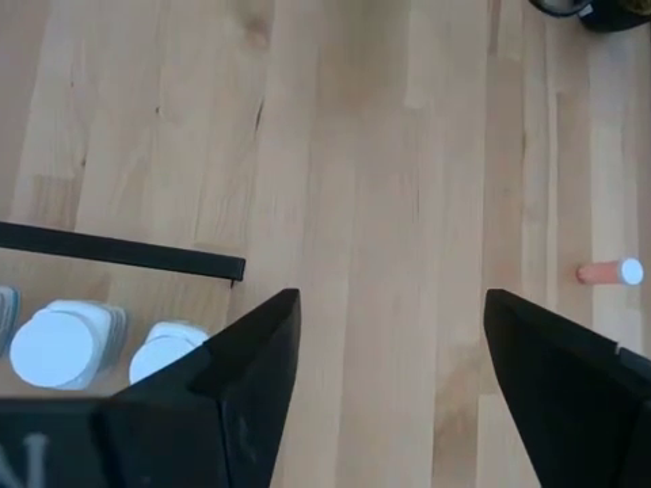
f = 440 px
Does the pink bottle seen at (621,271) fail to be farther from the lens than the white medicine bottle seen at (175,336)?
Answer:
no
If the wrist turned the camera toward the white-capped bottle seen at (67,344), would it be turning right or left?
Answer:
left
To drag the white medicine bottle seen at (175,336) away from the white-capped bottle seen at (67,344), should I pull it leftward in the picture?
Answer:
no
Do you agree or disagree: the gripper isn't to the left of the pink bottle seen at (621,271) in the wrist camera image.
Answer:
disagree
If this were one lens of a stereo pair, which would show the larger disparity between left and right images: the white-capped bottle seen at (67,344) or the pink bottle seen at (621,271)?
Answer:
the white-capped bottle
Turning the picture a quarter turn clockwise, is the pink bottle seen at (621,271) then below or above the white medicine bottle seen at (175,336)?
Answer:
below
